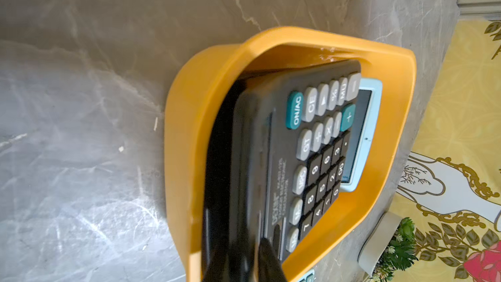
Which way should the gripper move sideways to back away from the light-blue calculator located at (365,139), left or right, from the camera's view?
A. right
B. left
B
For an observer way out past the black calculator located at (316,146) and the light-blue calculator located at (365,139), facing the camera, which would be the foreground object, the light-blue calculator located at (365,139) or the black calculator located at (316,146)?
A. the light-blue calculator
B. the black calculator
A
